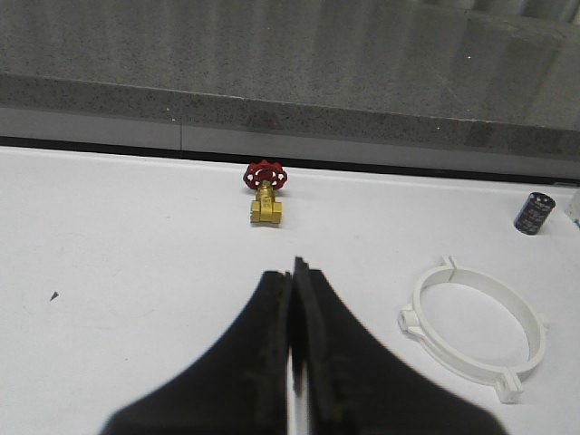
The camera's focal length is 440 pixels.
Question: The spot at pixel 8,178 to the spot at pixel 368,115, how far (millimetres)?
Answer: Roughly 425 mm

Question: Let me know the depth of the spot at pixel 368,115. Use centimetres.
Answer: Roughly 54.8 cm

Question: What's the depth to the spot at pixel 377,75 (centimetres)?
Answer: Roughly 63.5 cm

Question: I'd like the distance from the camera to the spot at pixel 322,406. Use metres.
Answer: Roughly 0.069 m

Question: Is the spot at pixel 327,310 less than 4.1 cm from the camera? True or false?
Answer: False

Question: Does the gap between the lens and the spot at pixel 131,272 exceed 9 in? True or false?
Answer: True

